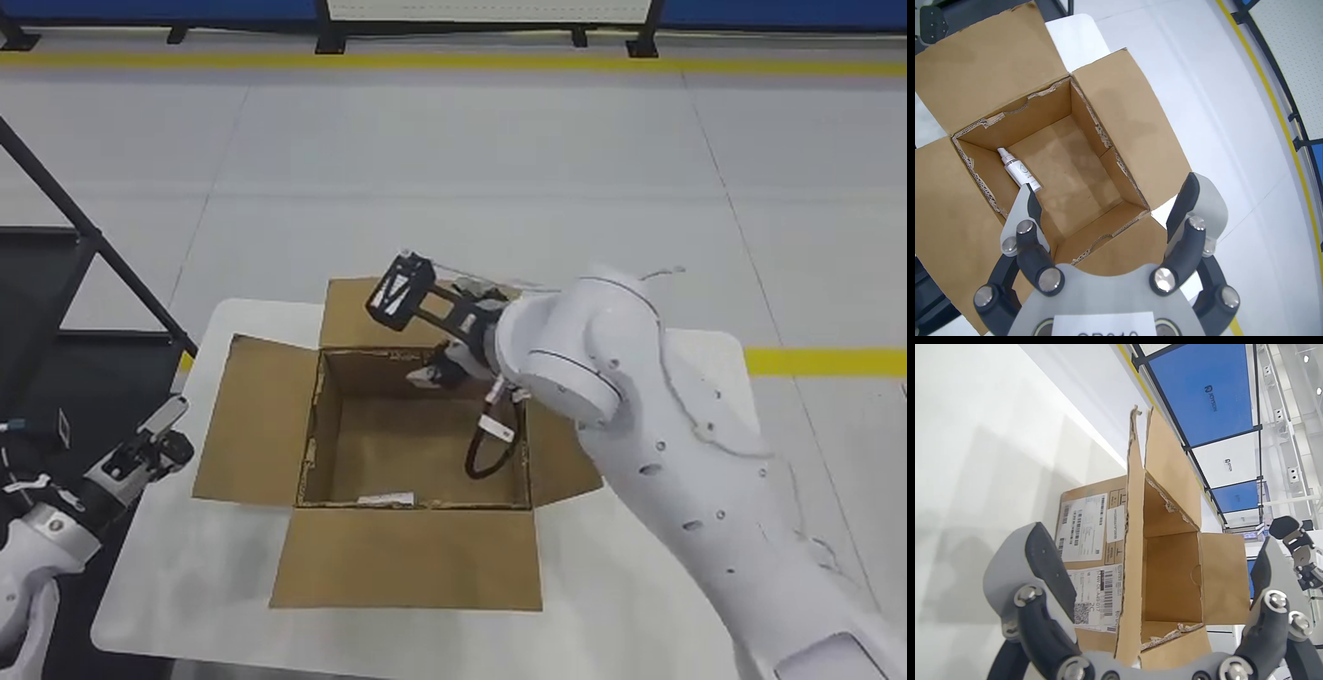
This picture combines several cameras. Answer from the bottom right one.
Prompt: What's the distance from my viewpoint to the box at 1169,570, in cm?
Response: Roughly 53.4 cm.

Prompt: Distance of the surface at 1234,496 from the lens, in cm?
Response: It's roughly 408.4 cm from the lens.

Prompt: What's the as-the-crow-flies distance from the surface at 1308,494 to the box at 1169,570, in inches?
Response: Looks like 250.5 in.

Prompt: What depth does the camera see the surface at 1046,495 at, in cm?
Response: About 37.0 cm.

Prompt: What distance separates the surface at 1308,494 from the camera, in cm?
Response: The camera is 480.9 cm from the surface at 1308,494.

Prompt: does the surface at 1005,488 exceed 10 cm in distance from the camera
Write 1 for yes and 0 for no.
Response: 1

